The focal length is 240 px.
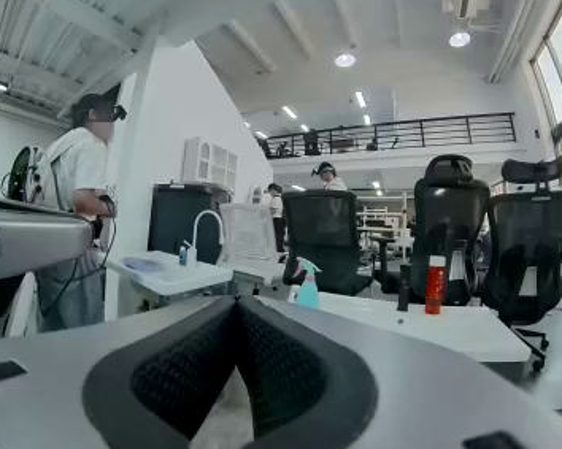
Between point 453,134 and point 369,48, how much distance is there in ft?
9.676

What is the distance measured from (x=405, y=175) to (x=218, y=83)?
4467 millimetres

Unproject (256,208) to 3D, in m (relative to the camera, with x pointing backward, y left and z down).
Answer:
(-1.552, 0.158, -0.101)

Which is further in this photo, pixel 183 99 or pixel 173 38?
pixel 183 99

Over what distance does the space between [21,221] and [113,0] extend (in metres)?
2.512

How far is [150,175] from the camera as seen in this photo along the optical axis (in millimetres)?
1671

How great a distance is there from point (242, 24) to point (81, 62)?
14.077 ft

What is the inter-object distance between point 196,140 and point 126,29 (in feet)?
5.480

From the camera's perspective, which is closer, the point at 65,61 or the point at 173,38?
the point at 173,38

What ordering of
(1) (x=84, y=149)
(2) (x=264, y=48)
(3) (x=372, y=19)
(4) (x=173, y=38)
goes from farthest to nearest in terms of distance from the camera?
(2) (x=264, y=48)
(3) (x=372, y=19)
(4) (x=173, y=38)
(1) (x=84, y=149)

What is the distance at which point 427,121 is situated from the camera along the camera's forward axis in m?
4.796

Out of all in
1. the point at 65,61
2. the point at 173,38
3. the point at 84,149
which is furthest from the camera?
the point at 65,61

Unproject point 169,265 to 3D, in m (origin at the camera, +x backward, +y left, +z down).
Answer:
(-1.290, 0.633, 0.256)

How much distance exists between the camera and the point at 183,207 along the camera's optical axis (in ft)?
5.552

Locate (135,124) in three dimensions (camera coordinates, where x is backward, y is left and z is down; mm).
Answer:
(-1470, 1083, -732)

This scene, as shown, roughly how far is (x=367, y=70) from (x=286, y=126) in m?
2.802

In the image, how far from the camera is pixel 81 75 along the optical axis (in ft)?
6.971

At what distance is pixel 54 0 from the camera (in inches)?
33.68

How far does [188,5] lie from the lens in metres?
1.307

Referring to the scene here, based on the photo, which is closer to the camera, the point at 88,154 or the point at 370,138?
the point at 88,154

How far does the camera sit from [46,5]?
81.5 cm

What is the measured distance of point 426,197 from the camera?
114.2 cm

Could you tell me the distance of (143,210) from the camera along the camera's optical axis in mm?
1663
